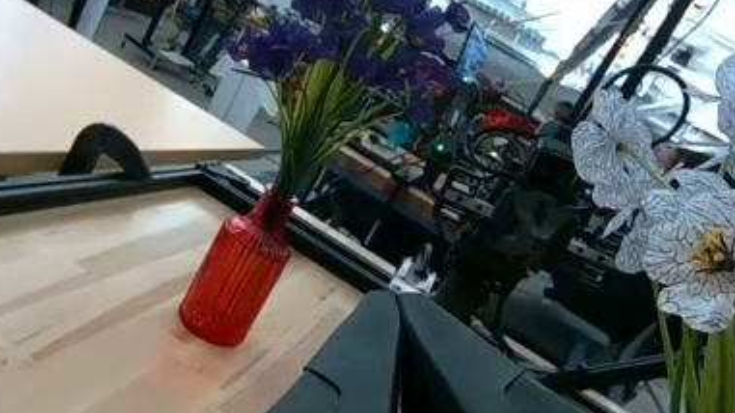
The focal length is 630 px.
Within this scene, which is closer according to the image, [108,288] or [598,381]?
[108,288]

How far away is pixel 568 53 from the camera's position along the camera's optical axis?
5.02 m

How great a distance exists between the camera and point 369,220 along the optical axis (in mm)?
2085

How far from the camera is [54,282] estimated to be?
448 millimetres

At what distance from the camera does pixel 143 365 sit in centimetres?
41.7

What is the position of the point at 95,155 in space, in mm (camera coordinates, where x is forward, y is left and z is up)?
(688, 305, 57)

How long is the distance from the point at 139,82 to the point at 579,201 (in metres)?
0.91

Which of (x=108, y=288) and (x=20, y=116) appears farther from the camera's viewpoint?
(x=20, y=116)

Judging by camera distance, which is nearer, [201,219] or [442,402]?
[442,402]

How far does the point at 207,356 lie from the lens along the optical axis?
0.47 meters

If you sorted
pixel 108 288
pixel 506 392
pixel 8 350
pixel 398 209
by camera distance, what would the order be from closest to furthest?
pixel 506 392 → pixel 8 350 → pixel 108 288 → pixel 398 209

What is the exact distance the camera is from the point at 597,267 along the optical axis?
60.8 cm

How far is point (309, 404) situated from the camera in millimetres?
66

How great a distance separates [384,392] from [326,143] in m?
0.39

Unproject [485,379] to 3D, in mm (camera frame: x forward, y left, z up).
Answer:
(73, -14, -20)

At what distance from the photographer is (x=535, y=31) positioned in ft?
16.91

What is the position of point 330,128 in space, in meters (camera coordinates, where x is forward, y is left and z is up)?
(0.449, 0.027, 0.056)

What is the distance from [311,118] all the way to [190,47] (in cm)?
515.3

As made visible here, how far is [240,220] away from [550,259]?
11.68 inches

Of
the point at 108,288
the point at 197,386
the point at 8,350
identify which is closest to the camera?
the point at 8,350

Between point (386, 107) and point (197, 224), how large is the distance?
33.8cm

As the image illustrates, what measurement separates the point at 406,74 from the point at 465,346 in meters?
0.35

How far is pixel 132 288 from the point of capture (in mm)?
497
